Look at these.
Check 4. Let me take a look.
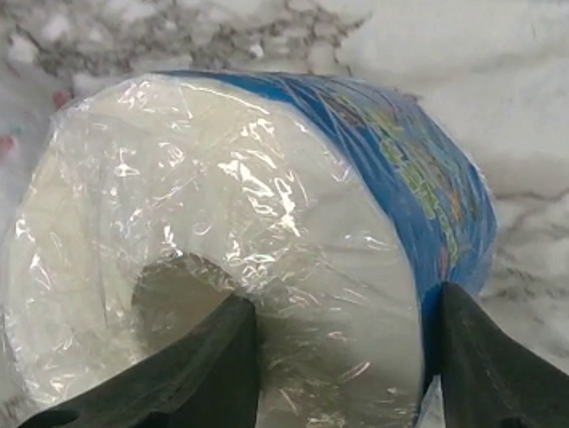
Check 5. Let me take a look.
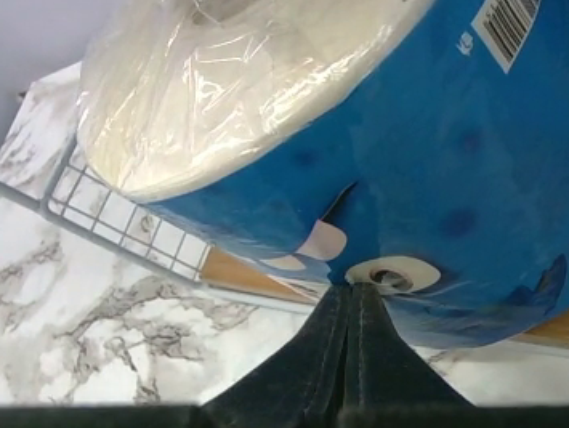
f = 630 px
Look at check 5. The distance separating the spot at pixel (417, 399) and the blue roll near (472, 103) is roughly 5.0 centimetres.
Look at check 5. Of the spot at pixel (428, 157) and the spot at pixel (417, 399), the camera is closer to the spot at pixel (417, 399).
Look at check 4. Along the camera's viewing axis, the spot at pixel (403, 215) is 12.5 centimetres out.
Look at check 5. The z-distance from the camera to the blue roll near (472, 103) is 10.1 centimetres.
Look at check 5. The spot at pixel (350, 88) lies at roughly 9.3 centimetres from the camera.
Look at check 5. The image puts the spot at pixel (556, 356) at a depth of 16.9 centimetres.
